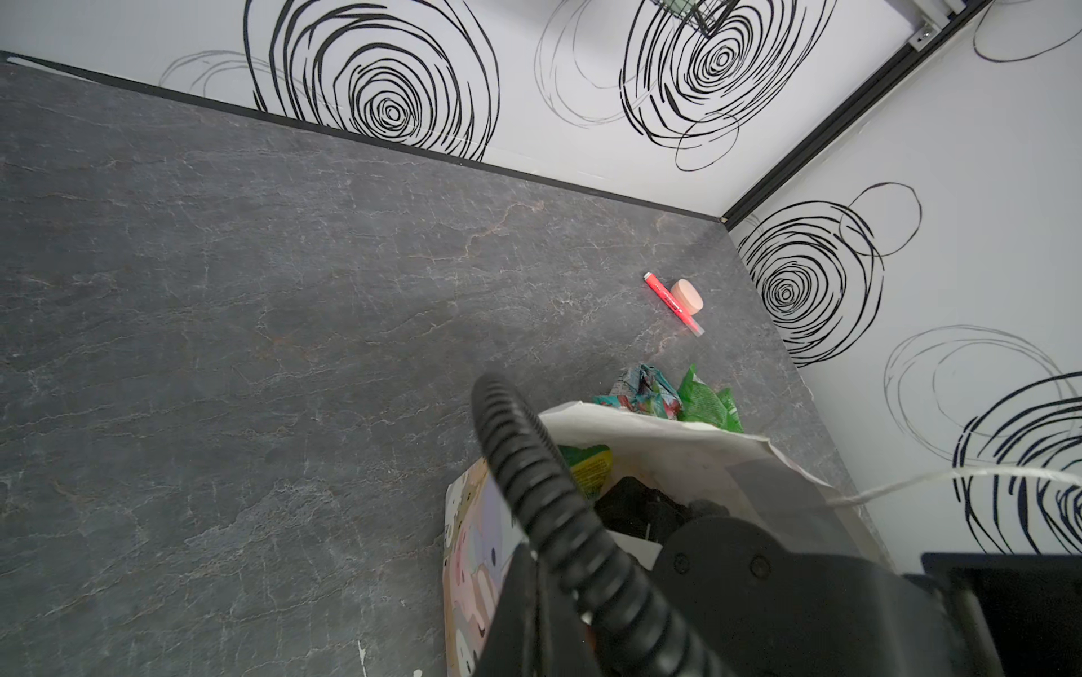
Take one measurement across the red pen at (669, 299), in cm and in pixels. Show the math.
Real size ≈ 13.5 cm
Edges: (646, 274), (701, 335)
Apparent size = √((701 - 646)² + (335 - 274)²) = 82 px
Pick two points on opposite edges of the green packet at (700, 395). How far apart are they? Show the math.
Real size ≈ 7.7 cm
Edges: (677, 390), (735, 403)
Apparent size = √((735 - 677)² + (403 - 390)²) = 59 px
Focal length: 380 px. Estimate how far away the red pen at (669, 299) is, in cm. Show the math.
Depth = focal length × real size / apparent size = 380 × 13.5 / 82 = 62.6 cm
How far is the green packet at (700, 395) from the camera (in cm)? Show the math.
Depth = focal length × real size / apparent size = 380 × 7.7 / 59 = 49.6 cm
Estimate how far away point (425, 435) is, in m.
0.382
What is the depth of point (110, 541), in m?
0.261
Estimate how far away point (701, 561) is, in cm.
13.0
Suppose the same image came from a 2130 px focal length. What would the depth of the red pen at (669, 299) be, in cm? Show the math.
Depth = focal length × real size / apparent size = 2130 × 13.5 / 82 = 350.7 cm
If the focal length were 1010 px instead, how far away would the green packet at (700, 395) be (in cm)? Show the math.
Depth = focal length × real size / apparent size = 1010 × 7.7 / 59 = 131.8 cm
